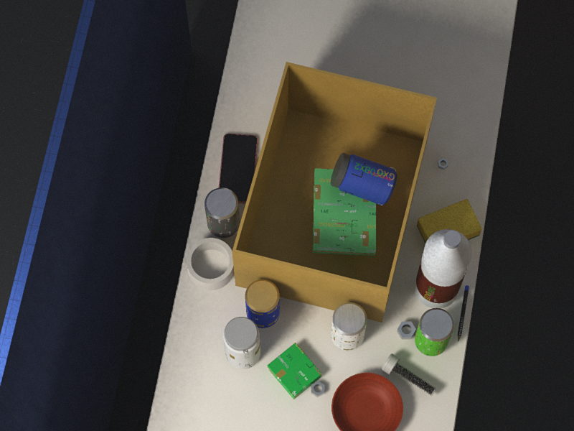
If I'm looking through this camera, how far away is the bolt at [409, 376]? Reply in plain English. Around 3.03 meters.
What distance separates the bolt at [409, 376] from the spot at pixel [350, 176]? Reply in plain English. approx 0.40 meters
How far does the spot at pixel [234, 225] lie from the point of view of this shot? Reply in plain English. Approximately 3.10 meters.
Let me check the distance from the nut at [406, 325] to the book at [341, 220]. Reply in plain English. I'd say 0.24 meters.
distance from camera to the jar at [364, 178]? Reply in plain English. It's roughly 3.02 meters from the lens.
